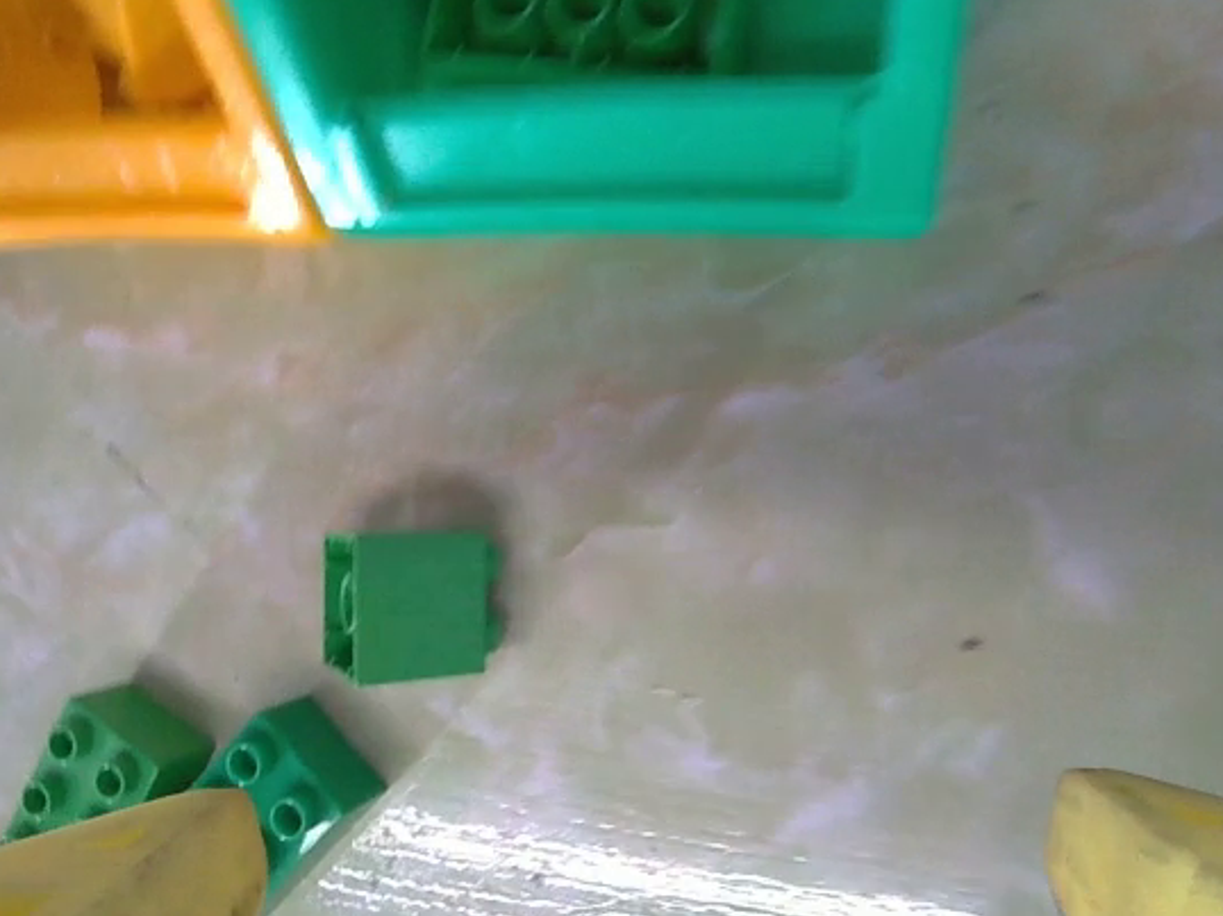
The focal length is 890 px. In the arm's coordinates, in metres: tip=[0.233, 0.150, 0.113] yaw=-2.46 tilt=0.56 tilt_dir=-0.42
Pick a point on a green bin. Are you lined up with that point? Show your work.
Green bin: pixel (630, 146)
Spot straight below the gripper: (778, 668)
Gap right in the picture ≈ -0.017 m
Gap up in the picture ≈ 0.099 m
Picture right, in the arm's axes = (cos(yaw), sin(yaw)) = (cos(-2.46), sin(-2.46)) = (-0.777, -0.630)
Picture up, in the arm's axes = (-sin(yaw), cos(yaw)) = (0.630, -0.777)
Move = gap right * picture right + gap up * picture up = -0.017 * (-0.777, -0.630) + 0.099 * (0.630, -0.777) = (0.076, -0.066) m
Goal = tip + move = (0.233, 0.150) + (0.076, -0.066) = (0.309, 0.084) m
Distance to move = sqrt(0.076^2 + (-0.066)^2) = 0.101 m
Lined up (within 0.02 m)? 0.101 >= 0.02, so no
